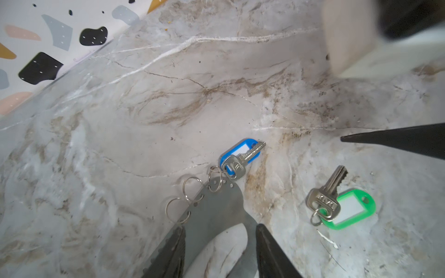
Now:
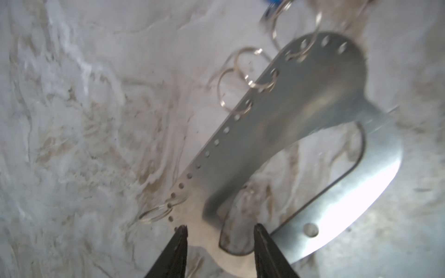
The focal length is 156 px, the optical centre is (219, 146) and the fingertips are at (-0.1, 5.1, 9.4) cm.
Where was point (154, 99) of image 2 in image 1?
[142, 229]
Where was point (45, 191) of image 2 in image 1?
out of view
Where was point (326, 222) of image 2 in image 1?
out of view
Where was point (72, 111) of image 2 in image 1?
[59, 220]
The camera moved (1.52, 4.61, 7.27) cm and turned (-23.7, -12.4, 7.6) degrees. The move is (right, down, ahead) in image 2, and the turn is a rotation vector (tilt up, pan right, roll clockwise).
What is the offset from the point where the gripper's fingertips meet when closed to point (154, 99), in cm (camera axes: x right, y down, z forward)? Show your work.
Match in image 1: (142, 229)
Lens distortion: small, but non-square pixels can throw off triangulation
Depth ~ 11.8 cm
Right of the camera ~ -4.9 cm
Down from the camera ~ -3.3 cm
Offset = (right, down, depth) - fingertips = (-4.9, -3.3, 11.8) - (-0.1, 5.1, 9.4) = (-4.8, -8.4, 2.4) cm
Between the fingers? no
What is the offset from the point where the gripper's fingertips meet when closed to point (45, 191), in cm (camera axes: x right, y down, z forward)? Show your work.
Match in image 1: out of view, so can't triangulate
Depth ~ 17.8 cm
Right of the camera ~ -20.0 cm
Down from the camera ~ 4.8 cm
Offset = (right, down, depth) - fingertips = (-20.0, 4.8, 17.8) - (-0.1, 5.1, 9.4) = (-19.9, -0.3, 8.4) cm
Between the fingers? no
